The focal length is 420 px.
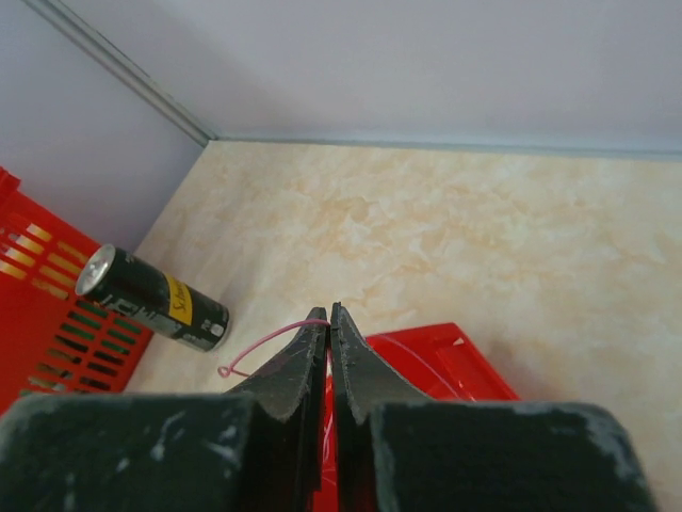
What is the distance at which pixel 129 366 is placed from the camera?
532mm

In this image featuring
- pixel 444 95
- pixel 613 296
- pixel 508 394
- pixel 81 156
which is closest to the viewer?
pixel 508 394

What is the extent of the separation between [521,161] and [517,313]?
133 mm

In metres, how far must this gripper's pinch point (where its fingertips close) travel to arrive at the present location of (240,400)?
0.12

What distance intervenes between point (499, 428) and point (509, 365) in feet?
0.86

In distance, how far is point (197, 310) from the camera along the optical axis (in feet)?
1.41

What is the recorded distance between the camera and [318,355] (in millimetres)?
99

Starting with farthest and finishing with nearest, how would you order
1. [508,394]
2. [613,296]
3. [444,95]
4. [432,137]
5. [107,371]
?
[107,371] > [432,137] > [444,95] > [613,296] > [508,394]

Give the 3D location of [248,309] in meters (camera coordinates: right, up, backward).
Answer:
(-0.102, -0.055, -0.461)

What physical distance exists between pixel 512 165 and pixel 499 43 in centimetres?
9.8

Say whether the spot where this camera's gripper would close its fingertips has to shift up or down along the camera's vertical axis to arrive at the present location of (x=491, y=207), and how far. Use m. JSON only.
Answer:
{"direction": "up", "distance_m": 0.062}

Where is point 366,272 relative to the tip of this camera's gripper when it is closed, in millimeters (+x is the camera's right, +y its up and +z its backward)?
(27, 8, -235)

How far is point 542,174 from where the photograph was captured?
0.32 metres

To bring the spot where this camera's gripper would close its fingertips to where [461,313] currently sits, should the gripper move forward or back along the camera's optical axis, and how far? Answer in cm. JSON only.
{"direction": "forward", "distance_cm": 15.9}

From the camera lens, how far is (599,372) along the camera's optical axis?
23.8 cm

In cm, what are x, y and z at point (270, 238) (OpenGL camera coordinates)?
(-8.5, 2.5, -50.5)

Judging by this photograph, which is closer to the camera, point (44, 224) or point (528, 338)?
point (528, 338)

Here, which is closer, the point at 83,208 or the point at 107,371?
the point at 107,371

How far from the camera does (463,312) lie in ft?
1.01

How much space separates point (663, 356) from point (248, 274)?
39.2 cm

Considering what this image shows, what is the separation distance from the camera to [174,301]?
16.14 inches

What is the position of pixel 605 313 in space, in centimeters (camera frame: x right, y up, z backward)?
(16.1, -3.2, -25.1)

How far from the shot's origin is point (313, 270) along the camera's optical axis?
42.9 cm

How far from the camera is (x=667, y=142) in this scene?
279 millimetres

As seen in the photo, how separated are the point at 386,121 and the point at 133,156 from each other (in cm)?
52.1

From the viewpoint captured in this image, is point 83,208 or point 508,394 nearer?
point 508,394

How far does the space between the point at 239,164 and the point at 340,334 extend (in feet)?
1.93
